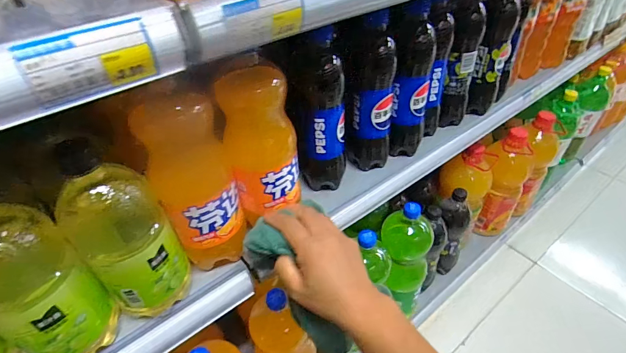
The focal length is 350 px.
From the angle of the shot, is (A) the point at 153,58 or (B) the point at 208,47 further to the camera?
(B) the point at 208,47

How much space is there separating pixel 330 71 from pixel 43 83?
0.288 m

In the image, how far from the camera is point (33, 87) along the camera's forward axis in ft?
0.641

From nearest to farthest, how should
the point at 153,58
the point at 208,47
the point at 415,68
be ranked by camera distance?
the point at 153,58
the point at 208,47
the point at 415,68

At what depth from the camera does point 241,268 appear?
1.395ft

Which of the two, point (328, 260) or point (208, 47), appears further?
point (328, 260)

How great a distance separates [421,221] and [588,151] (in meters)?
1.082

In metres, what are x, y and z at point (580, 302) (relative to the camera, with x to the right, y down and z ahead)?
(0.728, 0.343, 0.964)

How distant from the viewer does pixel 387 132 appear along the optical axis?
1.709 feet

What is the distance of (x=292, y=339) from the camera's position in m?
0.537

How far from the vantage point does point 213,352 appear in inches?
19.14

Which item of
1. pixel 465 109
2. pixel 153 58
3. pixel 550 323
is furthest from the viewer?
pixel 550 323

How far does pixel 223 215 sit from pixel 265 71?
155 mm

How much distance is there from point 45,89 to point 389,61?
372 millimetres

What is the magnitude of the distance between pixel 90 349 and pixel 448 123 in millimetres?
588

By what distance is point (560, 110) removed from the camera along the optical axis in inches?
36.77

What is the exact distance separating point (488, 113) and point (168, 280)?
600 millimetres

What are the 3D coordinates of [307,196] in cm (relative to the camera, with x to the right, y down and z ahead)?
(-0.8, 2.9, 51.7)

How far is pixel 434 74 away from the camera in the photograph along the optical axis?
546 millimetres

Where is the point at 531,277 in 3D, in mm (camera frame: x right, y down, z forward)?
(644, 298, 1047)

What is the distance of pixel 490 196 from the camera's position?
86.9 centimetres

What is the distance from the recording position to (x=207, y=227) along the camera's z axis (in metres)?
0.371
